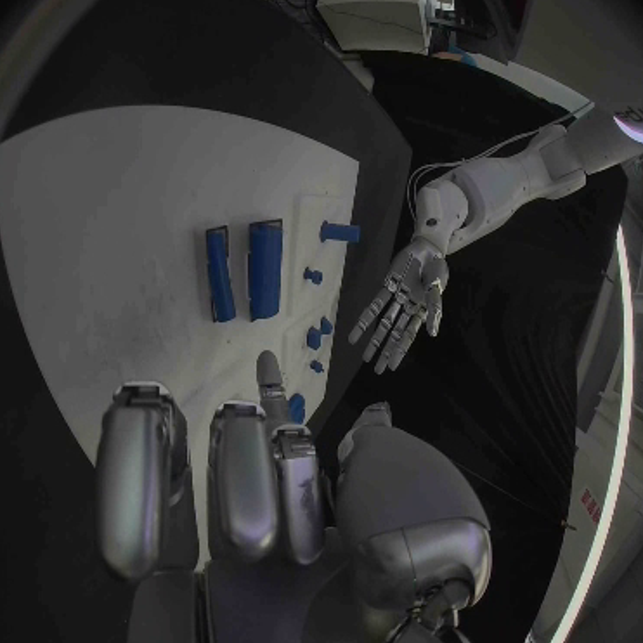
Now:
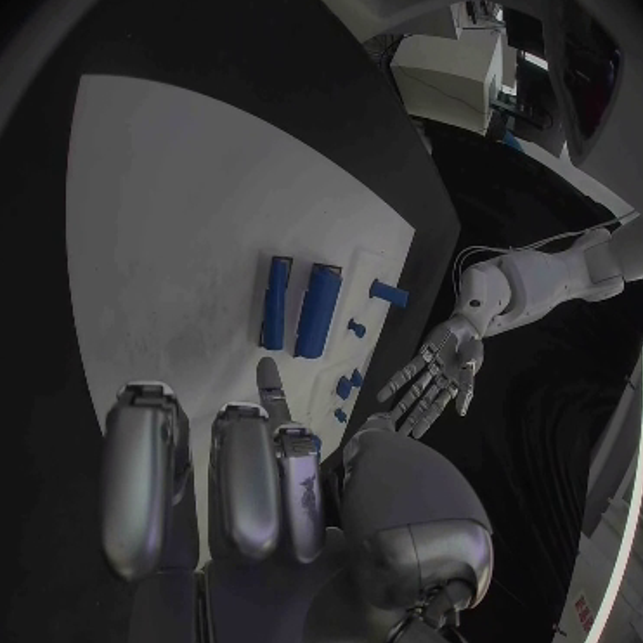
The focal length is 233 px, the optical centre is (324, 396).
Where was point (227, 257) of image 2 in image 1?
[163, 247]
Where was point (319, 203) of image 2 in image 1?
[247, 163]
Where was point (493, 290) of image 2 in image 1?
[448, 205]
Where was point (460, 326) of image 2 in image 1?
[421, 249]
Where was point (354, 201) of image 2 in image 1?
[285, 151]
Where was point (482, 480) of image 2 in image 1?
[471, 395]
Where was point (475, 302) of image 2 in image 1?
[432, 221]
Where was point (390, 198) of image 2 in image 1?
[325, 137]
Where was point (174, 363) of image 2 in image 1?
[135, 366]
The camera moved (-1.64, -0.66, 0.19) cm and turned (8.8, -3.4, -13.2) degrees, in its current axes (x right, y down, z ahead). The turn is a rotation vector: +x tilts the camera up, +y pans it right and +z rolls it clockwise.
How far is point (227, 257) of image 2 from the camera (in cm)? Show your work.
In image 1: (163, 247)
Lens distortion: too large to triangulate
Depth by eye ≈ 14.0 cm
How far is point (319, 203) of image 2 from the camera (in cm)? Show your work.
In image 1: (247, 163)
Lens distortion: too large to triangulate
Depth by eye ≈ 17.6 cm
